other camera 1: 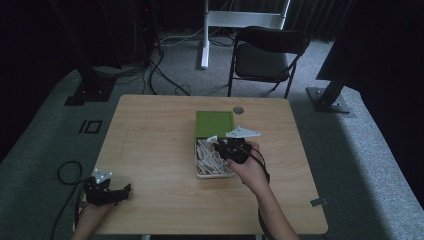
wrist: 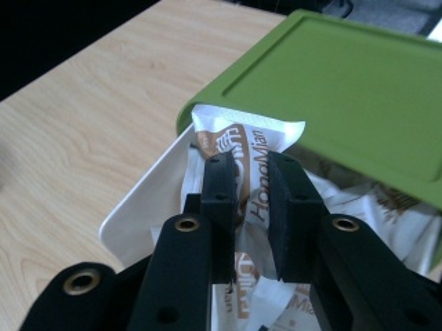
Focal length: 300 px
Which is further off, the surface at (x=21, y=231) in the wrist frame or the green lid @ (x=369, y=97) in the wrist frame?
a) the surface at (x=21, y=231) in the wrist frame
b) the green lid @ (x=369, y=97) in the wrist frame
a
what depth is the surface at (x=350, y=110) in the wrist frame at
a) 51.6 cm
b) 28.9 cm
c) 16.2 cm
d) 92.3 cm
c
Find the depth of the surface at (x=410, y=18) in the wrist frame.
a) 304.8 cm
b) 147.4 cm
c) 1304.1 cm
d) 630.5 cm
b
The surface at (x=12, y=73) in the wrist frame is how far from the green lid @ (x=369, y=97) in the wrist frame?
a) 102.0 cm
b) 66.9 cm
b
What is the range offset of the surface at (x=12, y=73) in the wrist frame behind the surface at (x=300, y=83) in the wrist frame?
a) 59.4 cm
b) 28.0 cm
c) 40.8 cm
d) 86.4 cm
c
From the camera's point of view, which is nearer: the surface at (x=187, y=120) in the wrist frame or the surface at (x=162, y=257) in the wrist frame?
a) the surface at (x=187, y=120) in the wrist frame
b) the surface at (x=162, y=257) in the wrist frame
b
